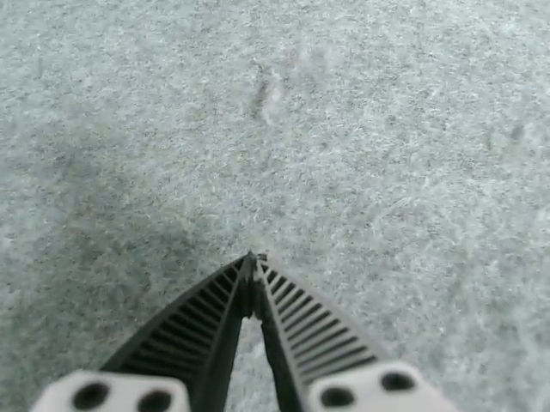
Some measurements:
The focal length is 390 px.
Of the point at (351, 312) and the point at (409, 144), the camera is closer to the point at (351, 312).
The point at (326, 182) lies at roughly 0.20 metres from the camera.
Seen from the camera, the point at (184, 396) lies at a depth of 0.07 metres.
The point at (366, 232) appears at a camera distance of 0.19 metres.
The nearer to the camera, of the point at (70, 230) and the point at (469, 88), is the point at (70, 230).
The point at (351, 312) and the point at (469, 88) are 0.15 metres apart.
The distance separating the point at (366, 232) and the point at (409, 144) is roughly 0.06 metres.
